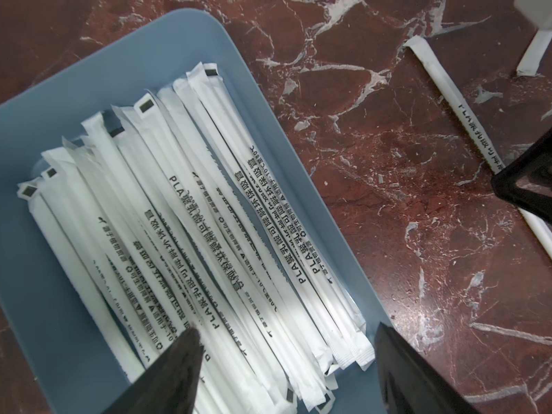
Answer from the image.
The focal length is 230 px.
If I drew a straight line from point [457, 188] to point [78, 398], how long would it be? (Unit: inches)

roughly 11.4 inches

Find the depth of point [126, 94]. (Unit: inches)

roughly 6.9 inches

Point [457, 188] — depth? (Unit: inches)

roughly 7.0 inches

Point [408, 53] — depth? (Unit: inches)

roughly 7.3 inches

Depth of point [305, 228] from the viewer? (Unit: inches)

roughly 6.9 inches

Depth reading at point [447, 325]? (Unit: inches)

roughly 6.7 inches

Measure how far point [47, 336] and point [126, 94] are from each other. (Unit: inches)

roughly 6.1 inches

From the camera, how far is point [78, 398]? (Unit: inches)

roughly 5.7 inches

